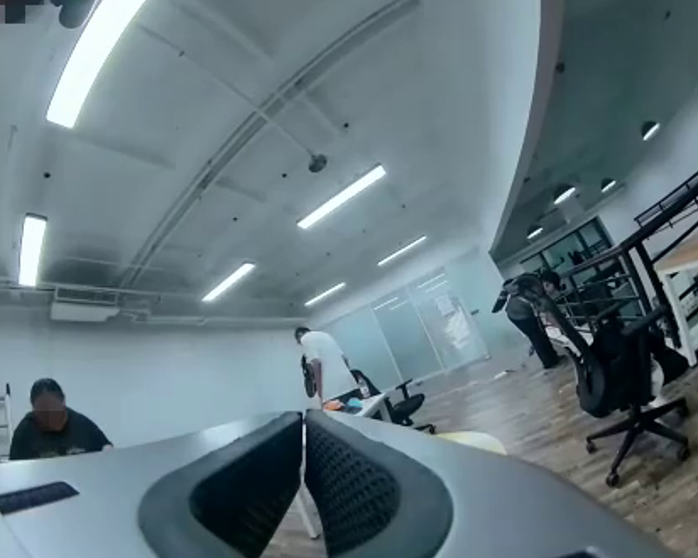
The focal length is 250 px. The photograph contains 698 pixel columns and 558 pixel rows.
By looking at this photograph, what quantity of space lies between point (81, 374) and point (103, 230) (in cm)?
230.8

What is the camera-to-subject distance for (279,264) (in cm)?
579.9

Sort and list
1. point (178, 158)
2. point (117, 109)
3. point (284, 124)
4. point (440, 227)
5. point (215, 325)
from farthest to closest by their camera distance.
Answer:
point (440, 227) > point (215, 325) > point (284, 124) > point (178, 158) > point (117, 109)

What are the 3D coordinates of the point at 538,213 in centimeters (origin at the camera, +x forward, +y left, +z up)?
(555.4, -460.1, 154.7)

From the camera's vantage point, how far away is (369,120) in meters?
3.118

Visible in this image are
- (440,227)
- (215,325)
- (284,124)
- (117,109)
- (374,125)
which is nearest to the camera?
(117,109)

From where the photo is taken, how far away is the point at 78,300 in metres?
2.349

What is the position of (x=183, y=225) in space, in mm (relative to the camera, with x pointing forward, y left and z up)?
(3245, 2424, 812)

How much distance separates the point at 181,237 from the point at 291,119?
2442mm

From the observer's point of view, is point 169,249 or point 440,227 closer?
point 169,249

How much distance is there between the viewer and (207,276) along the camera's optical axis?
15.770ft

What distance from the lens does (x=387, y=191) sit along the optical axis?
16.148 ft

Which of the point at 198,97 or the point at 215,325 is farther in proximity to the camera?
the point at 215,325

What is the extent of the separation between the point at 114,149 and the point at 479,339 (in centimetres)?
719.1

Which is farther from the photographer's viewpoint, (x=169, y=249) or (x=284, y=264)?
(x=284, y=264)

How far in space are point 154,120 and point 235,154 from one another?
0.902 m

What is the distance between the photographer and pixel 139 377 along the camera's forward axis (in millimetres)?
3252

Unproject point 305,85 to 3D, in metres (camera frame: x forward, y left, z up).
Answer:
(2.063, 0.355, 1.837)

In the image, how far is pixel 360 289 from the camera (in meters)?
7.014

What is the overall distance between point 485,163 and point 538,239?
12.850 ft

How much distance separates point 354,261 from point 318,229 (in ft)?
7.258

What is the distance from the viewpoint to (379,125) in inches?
128.50

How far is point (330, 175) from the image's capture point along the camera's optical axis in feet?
12.476
